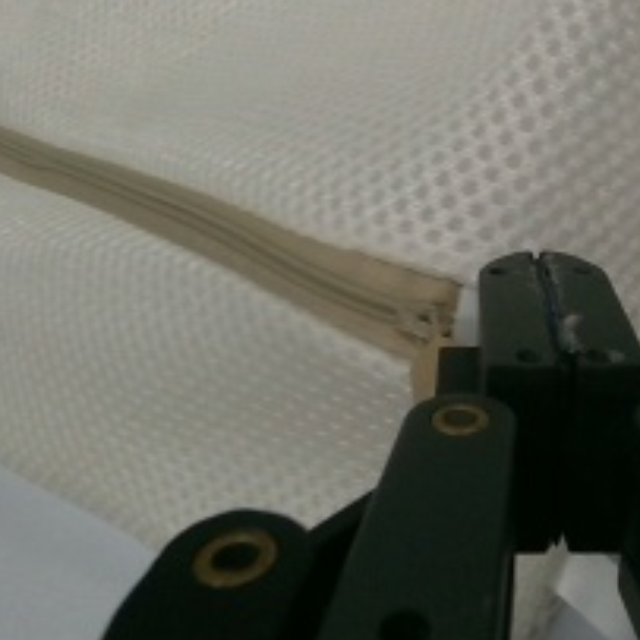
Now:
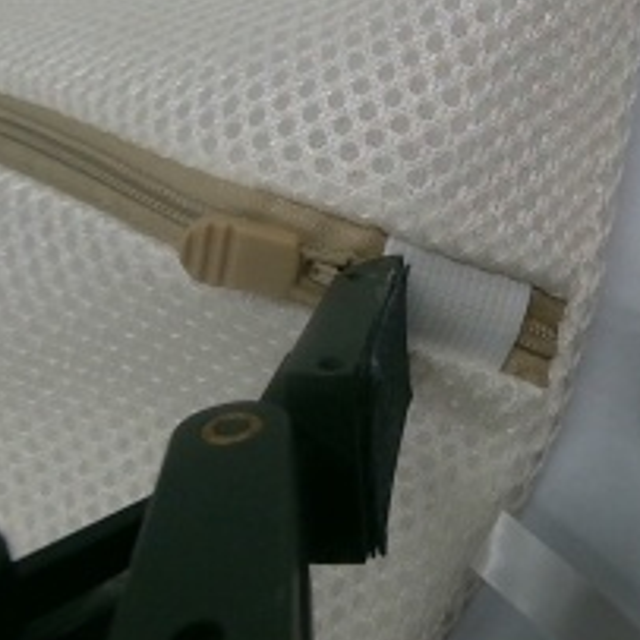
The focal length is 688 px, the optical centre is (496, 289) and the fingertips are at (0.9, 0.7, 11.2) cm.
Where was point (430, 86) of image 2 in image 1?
[495, 153]
